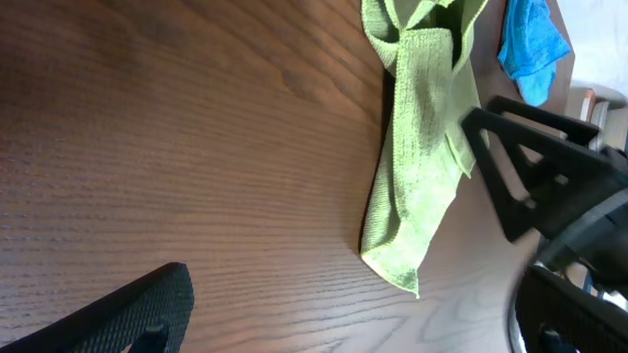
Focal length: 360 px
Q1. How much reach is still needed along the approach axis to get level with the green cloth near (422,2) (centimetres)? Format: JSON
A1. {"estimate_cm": 19.8}

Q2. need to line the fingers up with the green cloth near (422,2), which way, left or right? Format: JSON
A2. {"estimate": "right"}

